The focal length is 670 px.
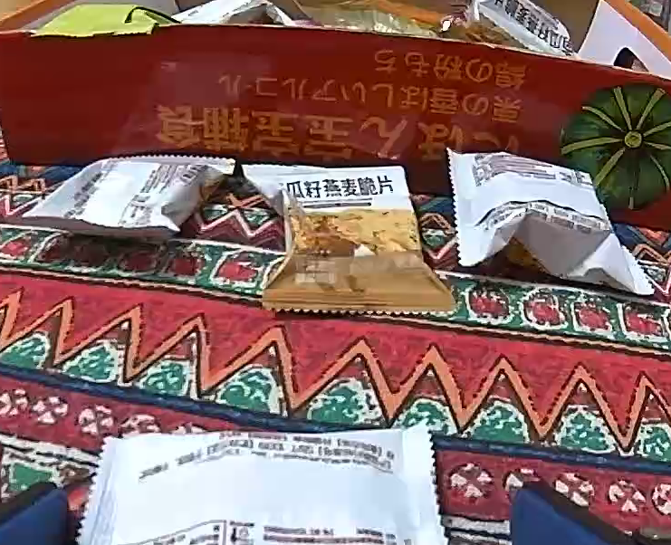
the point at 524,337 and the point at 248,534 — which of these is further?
the point at 524,337

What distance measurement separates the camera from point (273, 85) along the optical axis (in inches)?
10.43

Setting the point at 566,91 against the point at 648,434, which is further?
the point at 566,91

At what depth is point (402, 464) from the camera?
0.157m

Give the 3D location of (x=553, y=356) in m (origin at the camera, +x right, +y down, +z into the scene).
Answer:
(0.069, 0.025, 0.204)

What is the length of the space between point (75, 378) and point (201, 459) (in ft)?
0.202

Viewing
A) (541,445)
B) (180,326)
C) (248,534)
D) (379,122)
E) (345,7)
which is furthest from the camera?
(345,7)

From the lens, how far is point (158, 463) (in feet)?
0.481

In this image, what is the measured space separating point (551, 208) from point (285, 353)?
0.341 feet

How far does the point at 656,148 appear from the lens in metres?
0.255

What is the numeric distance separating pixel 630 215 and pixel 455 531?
7.20 inches

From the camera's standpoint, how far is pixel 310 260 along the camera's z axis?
0.214 meters

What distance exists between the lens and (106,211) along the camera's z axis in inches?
9.71

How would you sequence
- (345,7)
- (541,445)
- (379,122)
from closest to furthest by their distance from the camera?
(541,445) → (379,122) → (345,7)

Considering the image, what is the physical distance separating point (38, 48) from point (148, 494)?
215 millimetres

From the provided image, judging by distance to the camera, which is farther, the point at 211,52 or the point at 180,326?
the point at 211,52

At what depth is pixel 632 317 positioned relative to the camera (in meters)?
0.223

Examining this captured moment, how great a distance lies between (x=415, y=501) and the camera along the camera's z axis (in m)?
0.148

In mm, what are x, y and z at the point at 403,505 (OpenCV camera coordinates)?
(16, 52, 144)

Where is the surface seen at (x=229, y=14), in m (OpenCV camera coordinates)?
(-0.062, -0.158, 0.388)

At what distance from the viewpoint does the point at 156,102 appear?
0.276 meters

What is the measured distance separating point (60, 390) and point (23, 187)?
14.4 cm

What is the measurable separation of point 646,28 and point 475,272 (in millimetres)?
213
